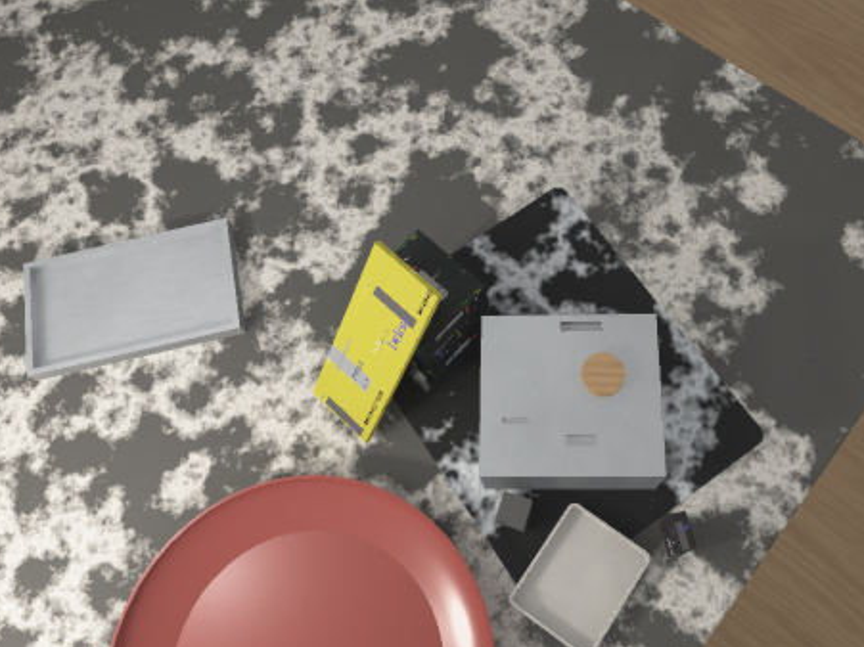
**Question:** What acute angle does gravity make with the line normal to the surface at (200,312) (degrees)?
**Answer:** 0

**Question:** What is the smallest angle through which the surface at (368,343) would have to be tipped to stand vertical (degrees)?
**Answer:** 40

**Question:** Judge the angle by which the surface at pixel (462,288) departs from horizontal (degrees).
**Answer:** 0

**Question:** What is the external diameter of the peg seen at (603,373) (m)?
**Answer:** 0.031

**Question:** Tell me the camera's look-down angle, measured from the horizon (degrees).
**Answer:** 70

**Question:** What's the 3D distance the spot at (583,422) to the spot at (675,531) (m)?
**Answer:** 0.096

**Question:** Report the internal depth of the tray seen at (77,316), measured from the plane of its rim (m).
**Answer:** 0.010

